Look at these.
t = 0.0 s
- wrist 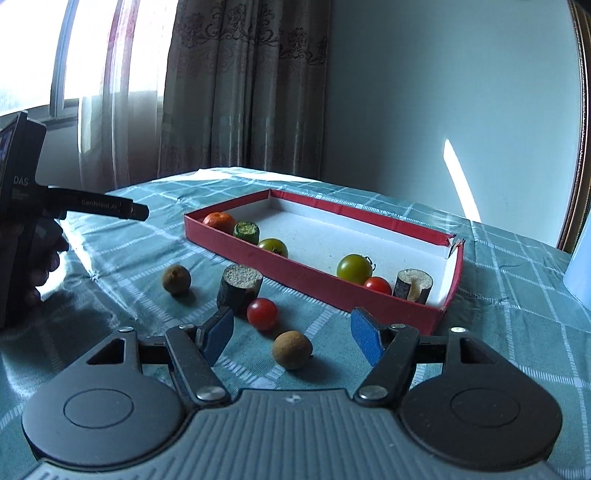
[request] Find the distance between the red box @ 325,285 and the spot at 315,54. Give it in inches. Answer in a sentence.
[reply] Taking depth into account, the red box @ 325,285 and the spot at 315,54 are 56.1 inches apart.
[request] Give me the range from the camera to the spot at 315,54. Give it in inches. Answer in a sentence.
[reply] The range from the camera to the spot at 315,54 is 47.4 inches.
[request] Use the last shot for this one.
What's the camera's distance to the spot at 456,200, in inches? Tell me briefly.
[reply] The spot at 456,200 is at a depth of 38.6 inches.
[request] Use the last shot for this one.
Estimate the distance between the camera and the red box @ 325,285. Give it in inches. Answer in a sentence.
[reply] Relative to the camera, the red box @ 325,285 sits at a depth of 9.4 inches.
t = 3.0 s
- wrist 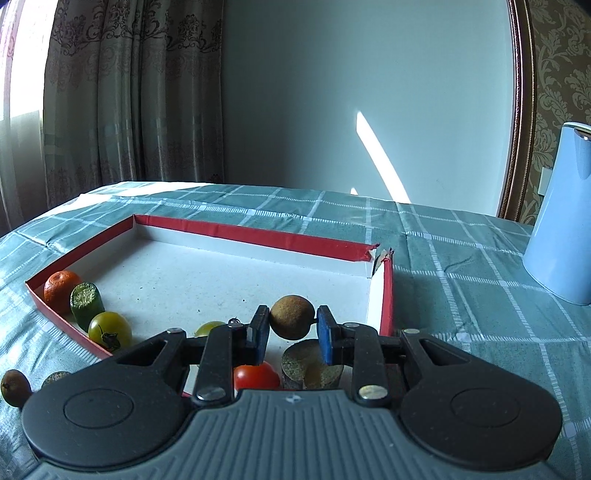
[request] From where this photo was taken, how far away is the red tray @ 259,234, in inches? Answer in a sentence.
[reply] Along the camera's viewing axis, the red tray @ 259,234 is 11.5 inches out.
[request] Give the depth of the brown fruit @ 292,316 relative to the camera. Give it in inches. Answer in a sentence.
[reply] The camera is separated from the brown fruit @ 292,316 by 5.2 inches.
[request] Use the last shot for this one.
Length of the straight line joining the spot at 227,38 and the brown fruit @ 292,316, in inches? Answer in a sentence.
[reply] The spot at 227,38 and the brown fruit @ 292,316 are 55.2 inches apart.
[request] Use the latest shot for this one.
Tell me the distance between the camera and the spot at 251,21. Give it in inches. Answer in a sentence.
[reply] The distance between the lens and the spot at 251,21 is 37.1 inches.
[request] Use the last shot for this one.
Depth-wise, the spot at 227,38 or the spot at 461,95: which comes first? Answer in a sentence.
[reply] Out of the spot at 227,38 and the spot at 461,95, closest to the camera is the spot at 461,95.
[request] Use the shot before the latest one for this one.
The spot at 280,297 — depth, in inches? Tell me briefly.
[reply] The spot at 280,297 is at a depth of 10.0 inches.
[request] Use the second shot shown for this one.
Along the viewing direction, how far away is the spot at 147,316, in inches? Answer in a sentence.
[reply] In camera coordinates, the spot at 147,316 has a depth of 8.3 inches.
